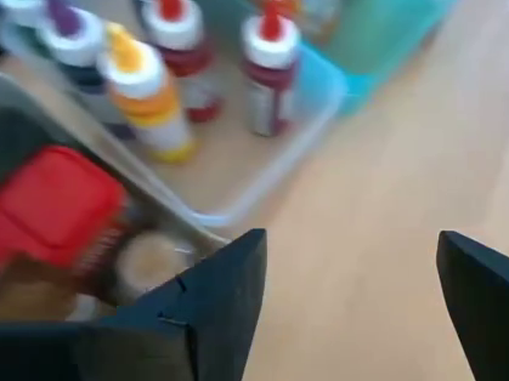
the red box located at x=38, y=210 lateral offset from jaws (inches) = left by 5
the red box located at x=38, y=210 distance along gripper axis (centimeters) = 7
